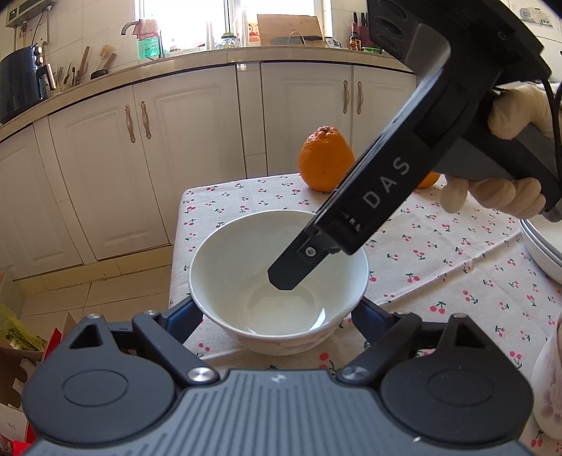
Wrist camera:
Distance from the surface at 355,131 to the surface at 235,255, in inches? ~41.0 inches.
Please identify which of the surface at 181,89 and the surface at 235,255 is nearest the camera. The surface at 235,255.
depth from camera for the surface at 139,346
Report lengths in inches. ~3.3 inches.
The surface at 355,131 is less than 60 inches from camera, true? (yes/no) Yes.
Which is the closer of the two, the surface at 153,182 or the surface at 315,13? The surface at 153,182.
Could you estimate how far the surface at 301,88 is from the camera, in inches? ~34.9 inches.
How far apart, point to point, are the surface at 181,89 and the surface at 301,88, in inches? ~17.6 inches.
